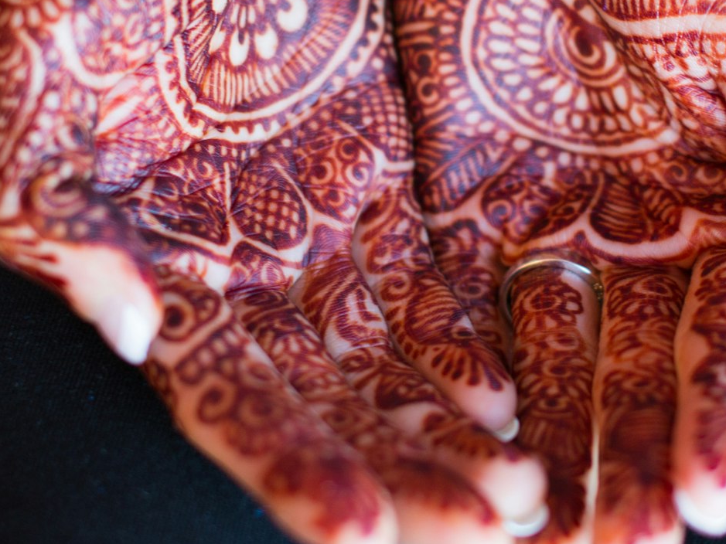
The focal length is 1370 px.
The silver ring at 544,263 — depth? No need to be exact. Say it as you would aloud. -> twenty-six centimetres
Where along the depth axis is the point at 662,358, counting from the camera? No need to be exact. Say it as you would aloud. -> twenty-three centimetres
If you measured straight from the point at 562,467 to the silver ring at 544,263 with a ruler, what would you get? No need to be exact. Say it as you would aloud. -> five centimetres
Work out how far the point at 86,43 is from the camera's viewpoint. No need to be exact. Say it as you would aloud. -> twenty-two centimetres
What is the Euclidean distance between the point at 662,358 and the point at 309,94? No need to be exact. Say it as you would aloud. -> nine centimetres
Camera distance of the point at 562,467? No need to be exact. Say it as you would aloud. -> twenty-two centimetres
